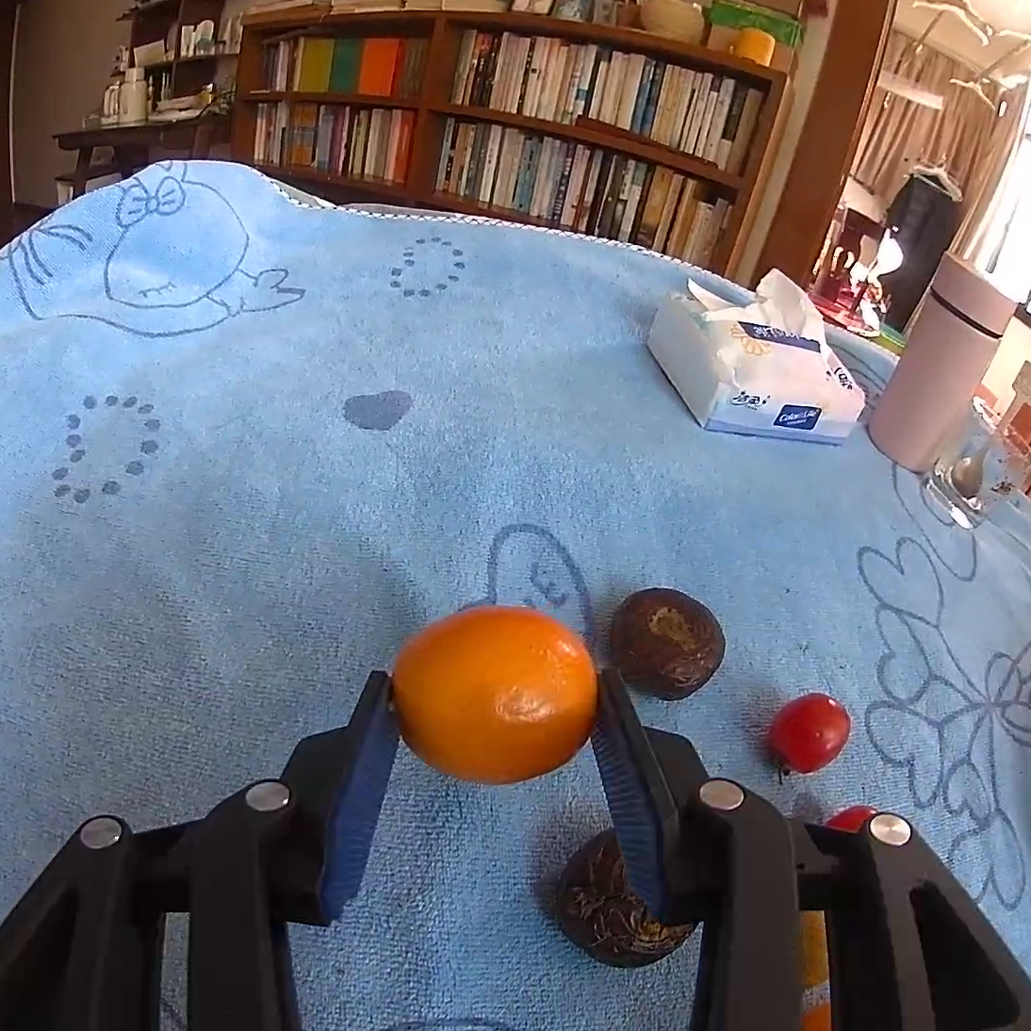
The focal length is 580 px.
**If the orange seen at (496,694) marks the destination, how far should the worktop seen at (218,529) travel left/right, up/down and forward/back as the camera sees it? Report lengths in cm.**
right: 10.0, down: 3.1 and back: 9.1

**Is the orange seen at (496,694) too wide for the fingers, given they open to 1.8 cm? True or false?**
true

